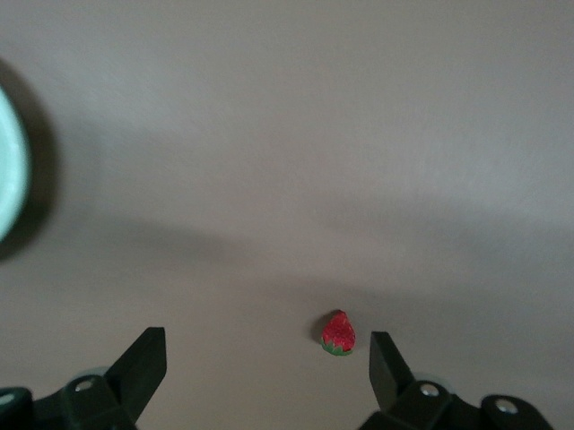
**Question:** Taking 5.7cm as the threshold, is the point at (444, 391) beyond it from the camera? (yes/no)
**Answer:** Yes

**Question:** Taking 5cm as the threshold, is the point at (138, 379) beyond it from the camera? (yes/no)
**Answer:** Yes

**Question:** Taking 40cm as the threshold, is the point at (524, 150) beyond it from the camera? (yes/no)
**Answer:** No

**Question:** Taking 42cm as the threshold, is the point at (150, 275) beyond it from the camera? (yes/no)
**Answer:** No

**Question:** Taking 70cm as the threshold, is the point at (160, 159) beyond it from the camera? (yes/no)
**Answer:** No

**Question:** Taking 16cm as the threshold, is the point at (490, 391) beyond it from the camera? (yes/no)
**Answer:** Yes

